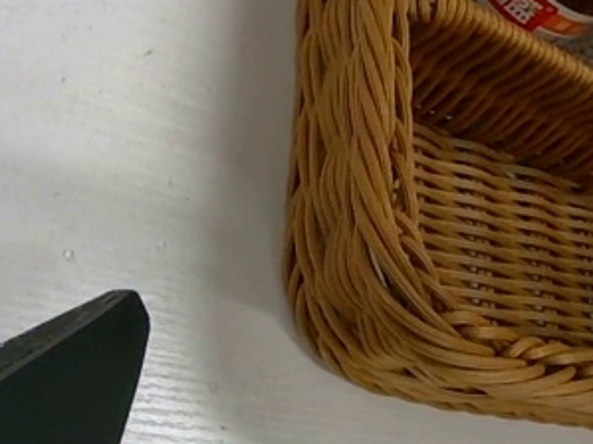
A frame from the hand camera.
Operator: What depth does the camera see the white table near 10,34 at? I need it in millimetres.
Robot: About 221 mm from the camera.
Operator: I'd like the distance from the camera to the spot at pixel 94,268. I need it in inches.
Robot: Depth: 8.2 in.
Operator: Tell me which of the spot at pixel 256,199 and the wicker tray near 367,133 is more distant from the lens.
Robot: The spot at pixel 256,199 sits farther back.
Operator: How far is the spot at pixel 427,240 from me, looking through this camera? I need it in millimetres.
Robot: The camera is 252 mm from the spot at pixel 427,240.
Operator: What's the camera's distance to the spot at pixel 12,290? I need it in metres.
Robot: About 0.197 m.
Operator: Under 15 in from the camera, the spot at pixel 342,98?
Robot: Yep
